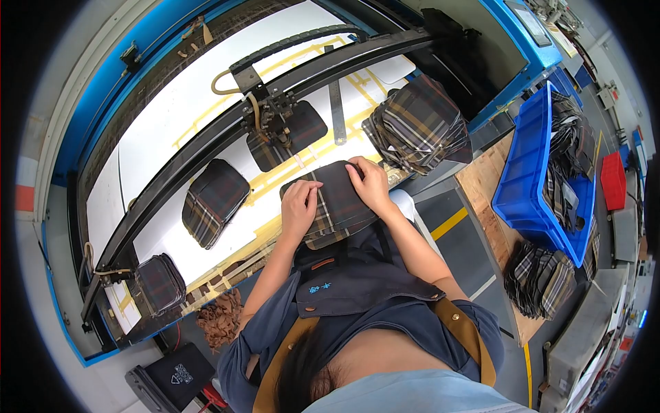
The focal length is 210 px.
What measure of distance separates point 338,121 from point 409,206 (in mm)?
412

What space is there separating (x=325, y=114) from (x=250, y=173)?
241 millimetres

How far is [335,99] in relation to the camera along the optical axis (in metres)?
0.51

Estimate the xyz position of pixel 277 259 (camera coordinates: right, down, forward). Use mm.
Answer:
(-135, 115, 428)

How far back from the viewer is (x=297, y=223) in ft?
1.41

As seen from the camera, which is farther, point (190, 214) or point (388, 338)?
point (190, 214)

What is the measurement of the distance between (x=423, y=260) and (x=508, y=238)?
1.160 ft

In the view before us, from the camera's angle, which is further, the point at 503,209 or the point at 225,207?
the point at 503,209

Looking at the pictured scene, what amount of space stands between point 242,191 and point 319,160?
0.20 meters

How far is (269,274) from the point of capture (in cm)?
42.0

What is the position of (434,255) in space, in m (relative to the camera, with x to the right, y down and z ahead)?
(0.206, 0.110, 0.422)

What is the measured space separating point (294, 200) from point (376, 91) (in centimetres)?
36.5

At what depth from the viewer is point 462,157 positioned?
475 mm

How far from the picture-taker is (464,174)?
0.51 metres

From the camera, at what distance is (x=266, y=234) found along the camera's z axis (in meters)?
0.47

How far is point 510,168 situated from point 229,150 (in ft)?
2.72

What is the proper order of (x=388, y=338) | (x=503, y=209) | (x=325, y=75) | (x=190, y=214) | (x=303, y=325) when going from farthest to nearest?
1. (x=503, y=209)
2. (x=190, y=214)
3. (x=325, y=75)
4. (x=303, y=325)
5. (x=388, y=338)

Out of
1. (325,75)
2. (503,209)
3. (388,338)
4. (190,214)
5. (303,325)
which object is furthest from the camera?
(503,209)

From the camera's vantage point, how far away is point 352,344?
22.0 centimetres

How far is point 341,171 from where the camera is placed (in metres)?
0.46

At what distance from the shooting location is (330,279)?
347 millimetres

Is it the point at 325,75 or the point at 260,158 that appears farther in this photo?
the point at 260,158

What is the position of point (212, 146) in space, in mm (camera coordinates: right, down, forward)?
(-250, -113, 346)
